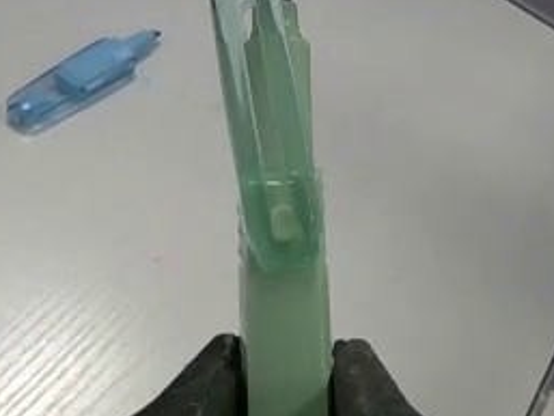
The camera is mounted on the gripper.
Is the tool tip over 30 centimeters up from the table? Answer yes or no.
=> no
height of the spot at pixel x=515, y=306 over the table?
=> Its height is 0.0 centimeters.
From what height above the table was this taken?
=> The camera is at 33.3 centimeters.
